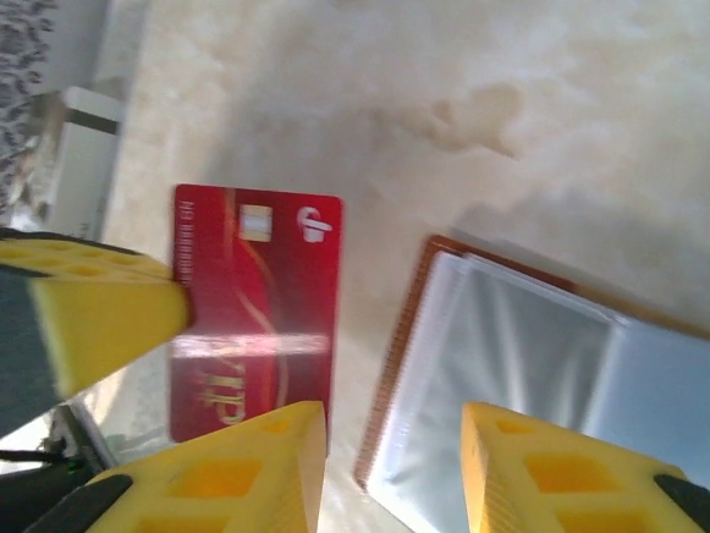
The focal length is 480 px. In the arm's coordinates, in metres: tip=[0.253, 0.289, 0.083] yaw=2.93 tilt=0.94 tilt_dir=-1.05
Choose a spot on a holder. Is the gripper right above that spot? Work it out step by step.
Holder: pixel (538, 362)
Spot straight below the gripper: (541, 396)
Gap right in the image ≈ -0.001 m
Gap up in the image ≈ 0.010 m
Image right, in the arm's axes = (cos(yaw), sin(yaw)) = (cos(2.93), sin(2.93)) = (-0.978, 0.210)
Image up, in the arm's axes = (-sin(yaw), cos(yaw)) = (-0.210, -0.978)
Move = gap right * image right + gap up * image up = -0.001 * (-0.978, 0.210) + 0.010 * (-0.210, -0.978) = (-0.001, -0.010) m
Target = tip + move = (0.253, 0.289) + (-0.001, -0.010) = (0.252, 0.279) m
Distance to move = sqrt((-0.001)^2 + (-0.010)^2) = 0.010 m
Lined up (within 0.02 m)? 0.010 < 0.02, so yes
